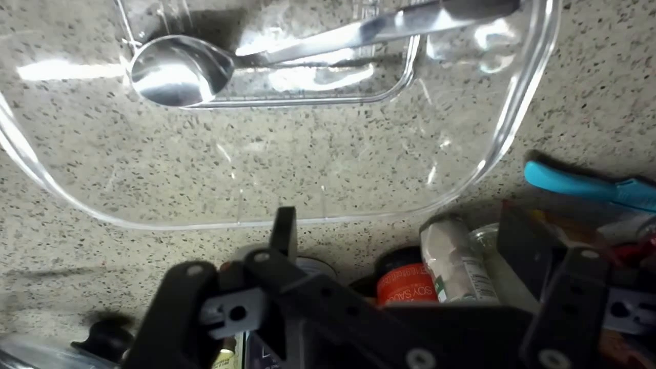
Estimate how far from the lens point (x=208, y=75) is. (in cm)
18.9 cm

What's the range from the camera to point (x=173, y=127) in cm?
23.4 cm

Report the point-to-point distance between point (x=244, y=108) and point (x=484, y=321). (in cm)
18.3 cm

point (x=286, y=160) or point (x=484, y=321) nearer to camera
point (x=484, y=321)

Point (x=244, y=108) or point (x=59, y=209): which one is nearer the camera?
point (x=244, y=108)

What's the distance from my viewpoint to point (x=275, y=98) in cm?
22.6 cm

